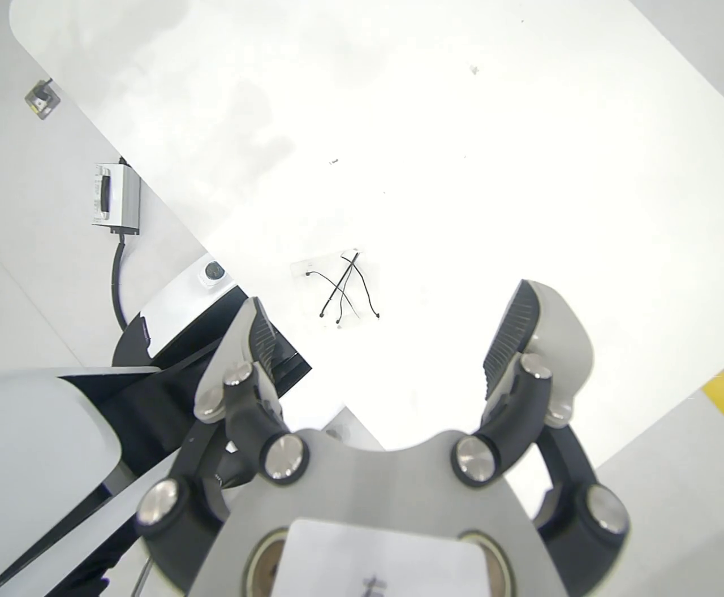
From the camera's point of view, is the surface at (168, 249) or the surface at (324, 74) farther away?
The surface at (168, 249).
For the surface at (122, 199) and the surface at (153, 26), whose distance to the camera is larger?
The surface at (122, 199).
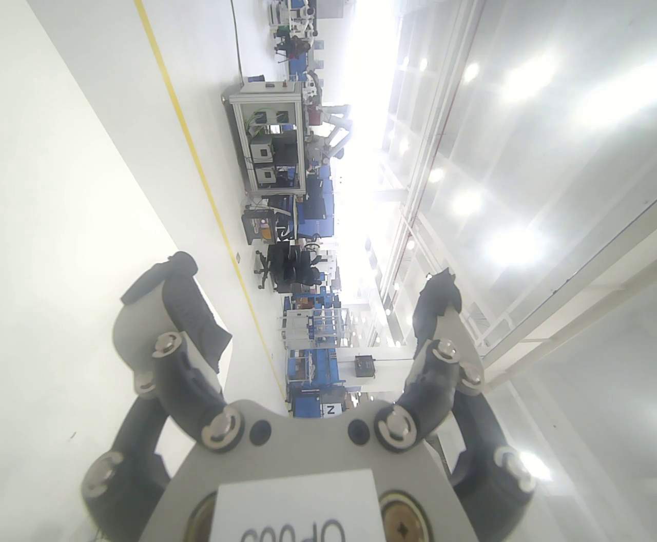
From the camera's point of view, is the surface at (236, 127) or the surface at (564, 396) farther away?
The surface at (564, 396).
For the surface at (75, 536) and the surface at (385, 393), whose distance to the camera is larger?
The surface at (385, 393).
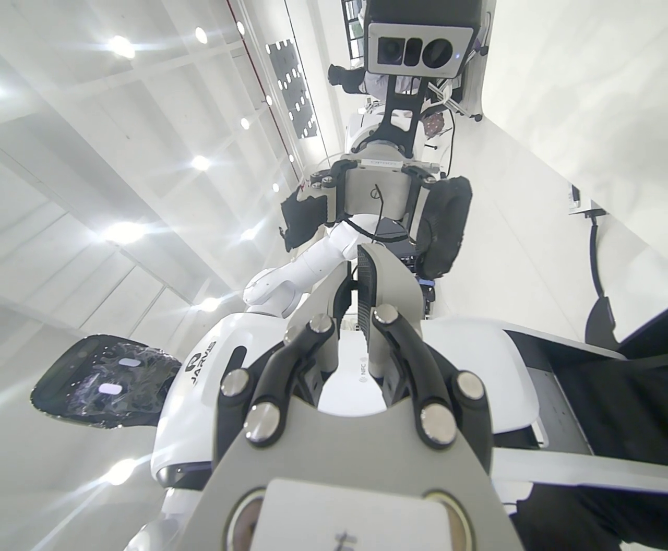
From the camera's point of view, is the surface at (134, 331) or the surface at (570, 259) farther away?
The surface at (134, 331).
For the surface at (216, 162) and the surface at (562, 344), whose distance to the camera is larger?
The surface at (216, 162).
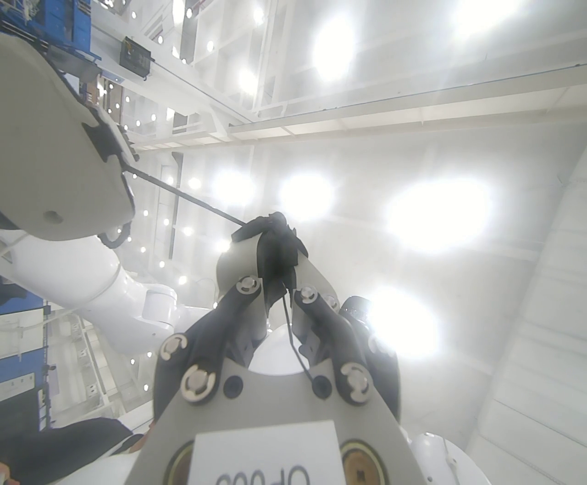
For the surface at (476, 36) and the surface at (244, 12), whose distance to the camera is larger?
The surface at (244, 12).
